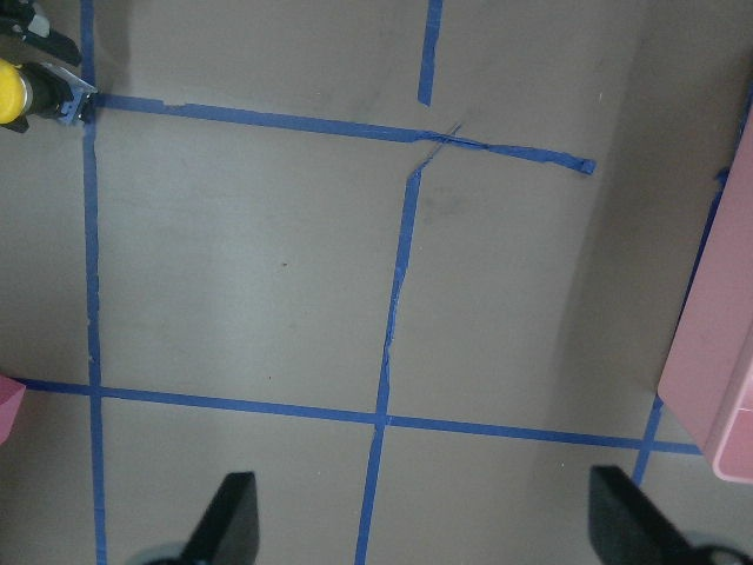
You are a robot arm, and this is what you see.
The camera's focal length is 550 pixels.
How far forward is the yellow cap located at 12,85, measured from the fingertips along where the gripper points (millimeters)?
Approx. 173 mm.
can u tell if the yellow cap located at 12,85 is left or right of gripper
Easy: left.
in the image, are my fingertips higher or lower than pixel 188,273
In the image, the fingertips appear lower than pixel 188,273.
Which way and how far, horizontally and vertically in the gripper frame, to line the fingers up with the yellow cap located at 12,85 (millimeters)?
You'd move 229 mm left and 157 mm up.
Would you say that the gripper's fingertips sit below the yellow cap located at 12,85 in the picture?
Yes.
